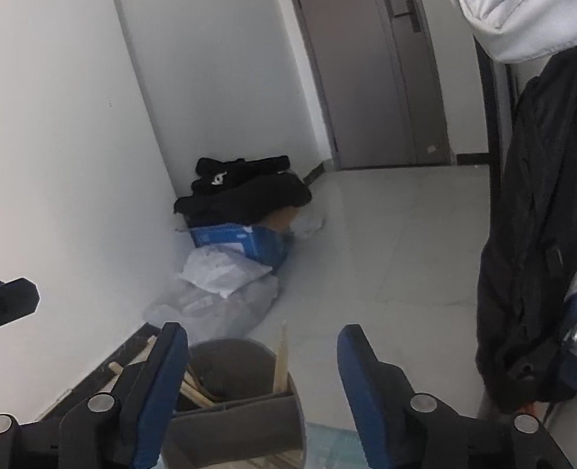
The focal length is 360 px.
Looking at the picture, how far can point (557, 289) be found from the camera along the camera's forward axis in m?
0.295

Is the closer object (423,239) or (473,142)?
(423,239)

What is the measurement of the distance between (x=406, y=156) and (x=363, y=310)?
59.23 inches

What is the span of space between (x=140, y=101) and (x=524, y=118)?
4.071 feet

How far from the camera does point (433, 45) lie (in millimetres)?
1857

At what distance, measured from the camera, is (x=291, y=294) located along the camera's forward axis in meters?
1.325

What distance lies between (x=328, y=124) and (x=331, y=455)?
2.364m

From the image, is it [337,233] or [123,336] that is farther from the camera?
[337,233]

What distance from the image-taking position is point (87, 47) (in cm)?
97.1

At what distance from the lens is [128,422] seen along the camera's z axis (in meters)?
0.071

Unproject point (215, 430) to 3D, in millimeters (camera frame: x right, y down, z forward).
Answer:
(-52, 146, 237)

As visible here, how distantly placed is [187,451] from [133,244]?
107.7 cm

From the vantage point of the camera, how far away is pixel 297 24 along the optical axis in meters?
2.136

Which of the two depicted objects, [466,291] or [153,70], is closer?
[466,291]

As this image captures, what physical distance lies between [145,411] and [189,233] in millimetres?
1384

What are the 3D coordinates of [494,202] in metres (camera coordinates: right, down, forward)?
(0.511, -0.078, 0.795)

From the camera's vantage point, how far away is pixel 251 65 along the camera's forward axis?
182.6 centimetres

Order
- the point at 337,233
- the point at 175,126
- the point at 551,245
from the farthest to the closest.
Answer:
the point at 337,233 > the point at 175,126 > the point at 551,245

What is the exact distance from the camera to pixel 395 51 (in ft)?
6.531

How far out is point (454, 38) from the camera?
177.1cm

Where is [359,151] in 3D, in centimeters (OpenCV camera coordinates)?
(49.9, -57.9, 246.2)

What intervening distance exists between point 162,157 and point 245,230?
0.437m

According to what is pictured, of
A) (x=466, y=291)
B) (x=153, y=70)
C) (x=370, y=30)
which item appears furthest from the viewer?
(x=370, y=30)
